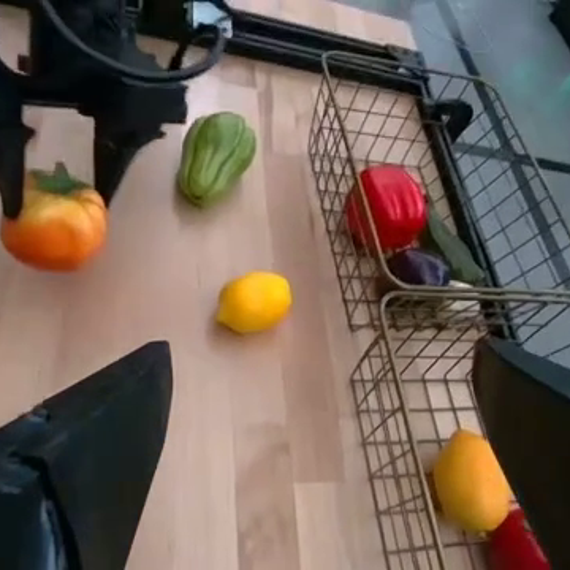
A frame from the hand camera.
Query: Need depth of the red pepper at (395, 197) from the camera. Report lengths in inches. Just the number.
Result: 20.4
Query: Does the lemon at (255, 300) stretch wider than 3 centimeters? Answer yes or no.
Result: Yes
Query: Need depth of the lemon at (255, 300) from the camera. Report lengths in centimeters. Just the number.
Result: 43.9
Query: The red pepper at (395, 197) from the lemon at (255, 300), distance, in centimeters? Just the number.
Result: 18.9
